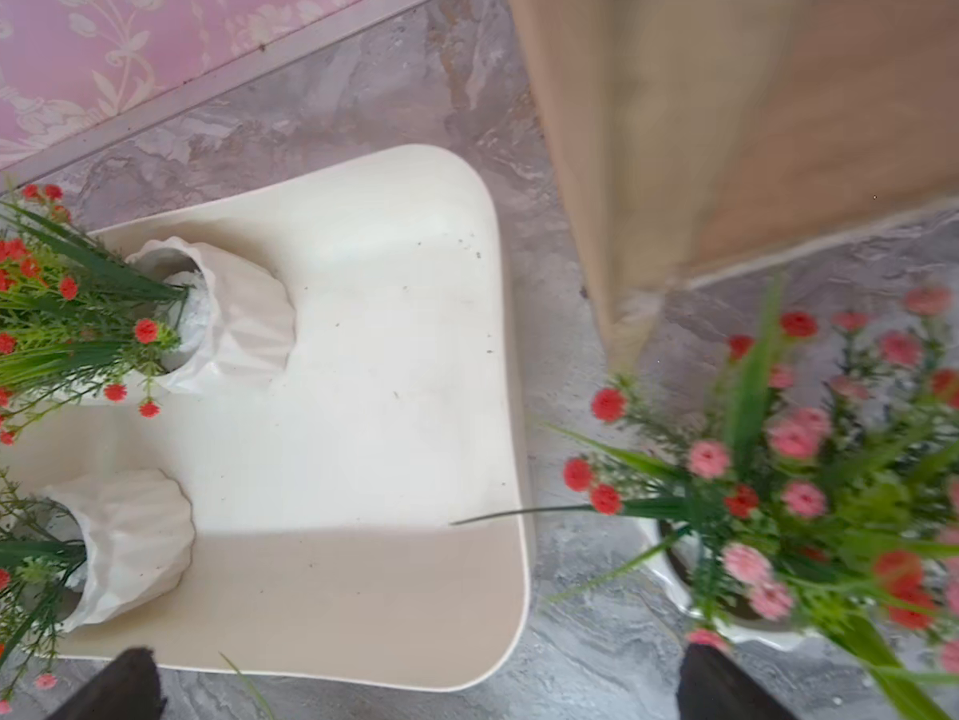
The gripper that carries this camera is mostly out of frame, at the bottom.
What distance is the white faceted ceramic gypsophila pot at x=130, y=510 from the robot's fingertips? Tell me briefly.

I'd put it at 322 mm.

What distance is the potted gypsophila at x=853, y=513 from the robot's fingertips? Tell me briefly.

I'd put it at 129 mm.

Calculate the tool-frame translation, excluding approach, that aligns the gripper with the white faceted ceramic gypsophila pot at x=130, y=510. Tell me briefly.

Move the gripper 188 mm left and 147 mm down.

